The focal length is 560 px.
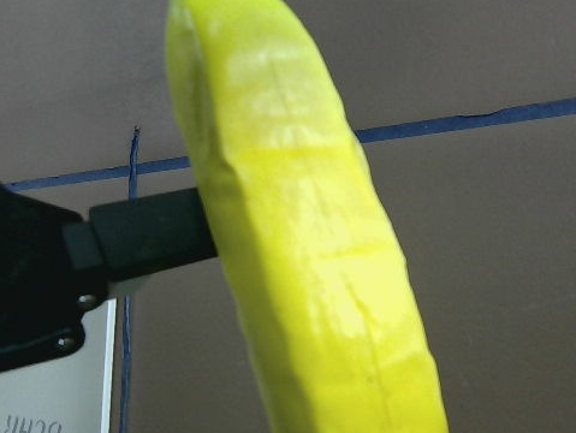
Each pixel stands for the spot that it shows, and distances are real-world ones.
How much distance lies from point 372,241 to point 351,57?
0.32m

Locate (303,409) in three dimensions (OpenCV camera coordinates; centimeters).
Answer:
(0.3, 3.9, 11.1)

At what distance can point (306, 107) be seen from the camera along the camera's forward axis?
0.12 m

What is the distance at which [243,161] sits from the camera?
117mm

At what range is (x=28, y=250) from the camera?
0.15 meters

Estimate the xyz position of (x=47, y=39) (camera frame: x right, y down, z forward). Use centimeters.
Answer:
(-24.6, -18.1, 58.6)

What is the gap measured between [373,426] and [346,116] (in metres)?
0.32

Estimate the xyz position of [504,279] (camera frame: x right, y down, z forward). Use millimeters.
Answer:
(134, 39, 339)

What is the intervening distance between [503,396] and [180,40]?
295mm

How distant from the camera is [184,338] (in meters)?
0.45

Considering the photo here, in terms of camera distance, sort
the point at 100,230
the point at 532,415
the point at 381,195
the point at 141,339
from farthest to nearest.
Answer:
the point at 141,339, the point at 381,195, the point at 532,415, the point at 100,230

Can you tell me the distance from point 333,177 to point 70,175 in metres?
0.48

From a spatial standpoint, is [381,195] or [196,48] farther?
[381,195]

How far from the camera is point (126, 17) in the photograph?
534 millimetres

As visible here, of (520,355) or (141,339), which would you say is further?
(141,339)

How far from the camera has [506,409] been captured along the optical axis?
12.90 inches

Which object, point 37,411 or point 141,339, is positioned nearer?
point 141,339

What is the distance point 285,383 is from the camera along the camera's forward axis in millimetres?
113

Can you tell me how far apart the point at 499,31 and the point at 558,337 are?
197mm

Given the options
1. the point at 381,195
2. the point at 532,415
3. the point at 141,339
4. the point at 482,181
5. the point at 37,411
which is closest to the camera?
the point at 532,415

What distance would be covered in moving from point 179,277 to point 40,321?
1.008 feet

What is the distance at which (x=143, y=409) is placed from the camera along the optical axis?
0.46m

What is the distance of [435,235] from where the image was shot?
0.36 metres
